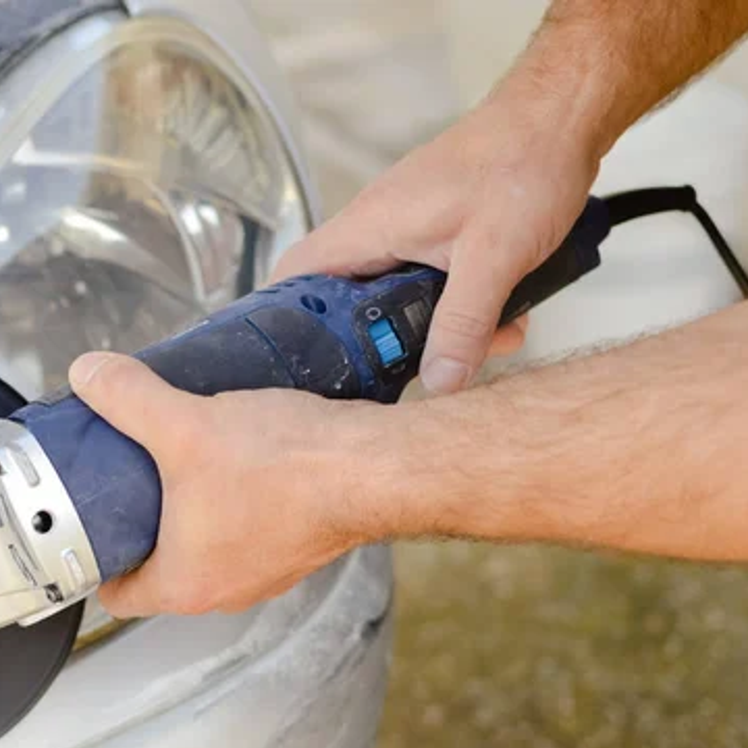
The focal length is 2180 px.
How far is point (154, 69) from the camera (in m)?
1.027
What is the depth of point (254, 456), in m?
0.832
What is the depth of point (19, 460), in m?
0.839
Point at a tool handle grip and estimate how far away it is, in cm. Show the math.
Position in the image: (271, 358)
Opposite edges: (59, 474), (603, 208)
Size in the image = √((603 − 59)² + (474 − 208)²) = 606 px
Actual size ≈ 25.1 cm
Distance from the camera = focal length × actual size / size in the image = 2180 × 25.1 / 606 = 90.3 cm
